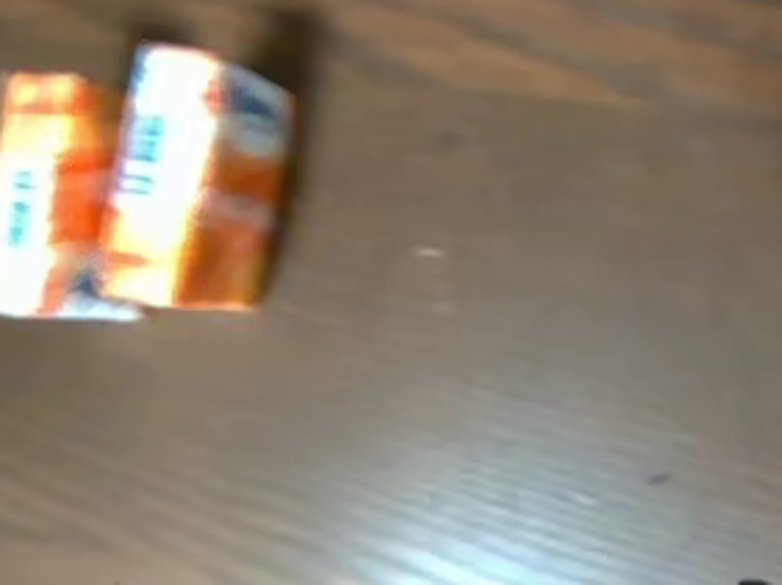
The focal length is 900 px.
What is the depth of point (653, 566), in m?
0.26
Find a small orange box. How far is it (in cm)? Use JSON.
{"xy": [212, 117], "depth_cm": 25.2}
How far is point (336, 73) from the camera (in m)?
0.29
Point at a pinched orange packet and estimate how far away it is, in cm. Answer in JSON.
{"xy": [45, 201], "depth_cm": 26.9}
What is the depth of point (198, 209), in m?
0.26
